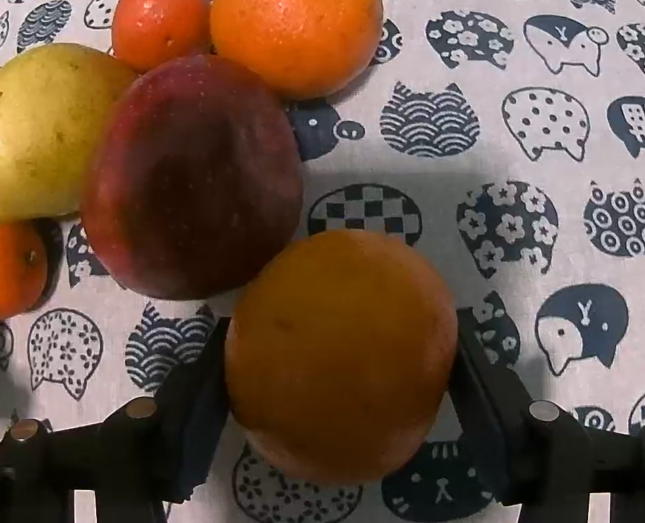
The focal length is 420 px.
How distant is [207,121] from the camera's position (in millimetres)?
93

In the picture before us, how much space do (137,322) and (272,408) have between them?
0.286ft

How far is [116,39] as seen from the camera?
137 mm

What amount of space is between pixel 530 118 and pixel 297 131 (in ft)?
0.319

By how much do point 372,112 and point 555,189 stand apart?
0.080 meters

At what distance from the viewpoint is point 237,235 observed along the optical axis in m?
0.101

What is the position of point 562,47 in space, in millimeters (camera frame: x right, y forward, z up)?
(112, 154, 99)

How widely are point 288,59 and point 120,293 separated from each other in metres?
0.105

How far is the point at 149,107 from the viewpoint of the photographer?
91 millimetres

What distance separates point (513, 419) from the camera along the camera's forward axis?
0.071 m

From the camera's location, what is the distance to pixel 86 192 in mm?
98

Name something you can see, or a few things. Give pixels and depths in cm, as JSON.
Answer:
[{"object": "dark red apple", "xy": [191, 176], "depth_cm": 9.1}, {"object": "cat-print tablecloth", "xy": [597, 70], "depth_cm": 15.0}]

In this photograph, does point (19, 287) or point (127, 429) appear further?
point (19, 287)

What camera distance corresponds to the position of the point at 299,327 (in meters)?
0.082

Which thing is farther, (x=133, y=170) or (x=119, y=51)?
(x=119, y=51)

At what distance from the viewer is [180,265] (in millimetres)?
100

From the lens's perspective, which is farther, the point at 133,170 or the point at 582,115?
the point at 582,115

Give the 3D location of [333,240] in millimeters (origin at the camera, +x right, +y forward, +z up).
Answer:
(2, 94, 5)
